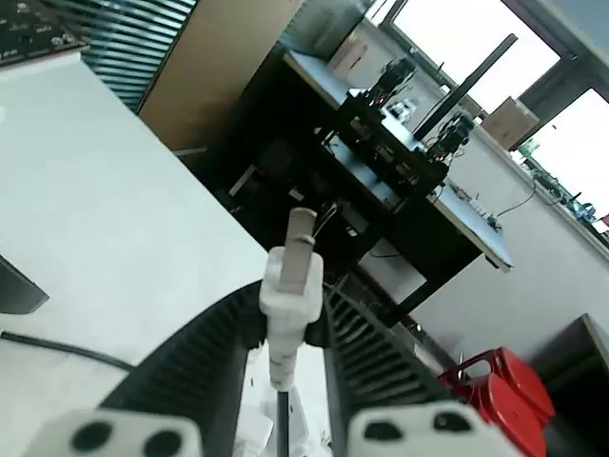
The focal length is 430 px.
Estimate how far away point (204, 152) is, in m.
1.44
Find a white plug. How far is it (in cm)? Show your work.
Location: (292, 281)
Endpoints: (260, 299), (321, 301)
Size in the image = sqrt((321 - 260)^2 + (301 - 299)^2) = 61 px
Real size ≈ 1.7 cm
Depth = focal length * real size / size in the image = 430 * 1.7 / 61 = 12.0 cm
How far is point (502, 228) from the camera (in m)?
1.99
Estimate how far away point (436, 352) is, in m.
2.13
